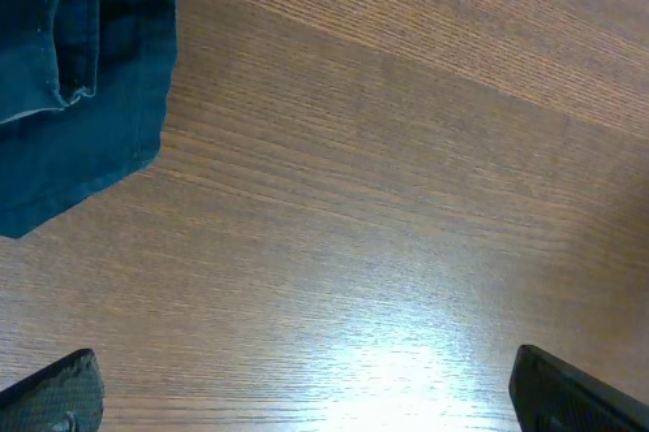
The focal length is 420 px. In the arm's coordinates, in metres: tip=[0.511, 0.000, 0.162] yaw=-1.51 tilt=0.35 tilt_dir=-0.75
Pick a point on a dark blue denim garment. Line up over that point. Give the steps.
Dark blue denim garment: pixel (31, 64)
Where the gripper would land: (238, 216)
Error right in the image ≈ -0.065 m
Error up in the image ≈ 0.070 m
Image right, in the arm's axes = (cos(yaw), sin(yaw)) = (cos(-1.51), sin(-1.51)) = (0.061, -0.998)
Image up, in the arm's axes = (-sin(yaw), cos(yaw)) = (0.998, 0.061)
Move = error right × image right + error up × image up = -0.065 × (0.061, -0.998) + 0.070 × (0.998, 0.061) = (0.066, 0.069) m
Goal = tip + move = (0.511, 0.000) + (0.066, 0.069) = (0.577, 0.069) m
Distance to move = √(0.066² + 0.069²) = 0.095 m
Lined up already (within 0.02 m)? 0.095 ≥ 0.02, so no
